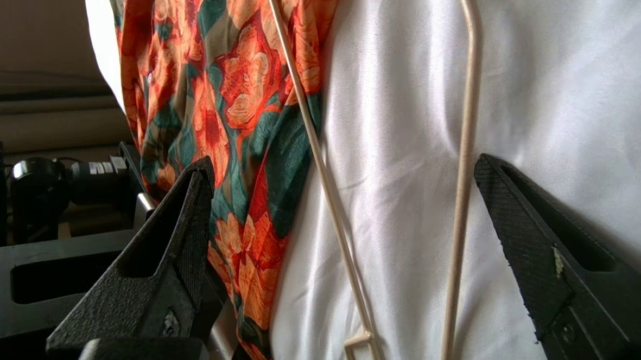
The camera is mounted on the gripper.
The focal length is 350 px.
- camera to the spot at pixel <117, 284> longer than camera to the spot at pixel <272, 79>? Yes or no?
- no
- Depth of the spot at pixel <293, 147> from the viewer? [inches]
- 7.7 in.
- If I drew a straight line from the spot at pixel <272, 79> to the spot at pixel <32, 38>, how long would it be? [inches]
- Somewhere around 58.4 in.
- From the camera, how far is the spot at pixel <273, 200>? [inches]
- Maybe 8.3 in.
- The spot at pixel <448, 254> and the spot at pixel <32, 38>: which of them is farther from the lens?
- The spot at pixel <32, 38>, it's more distant.
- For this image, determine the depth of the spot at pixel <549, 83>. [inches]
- Roughly 3.7 in.
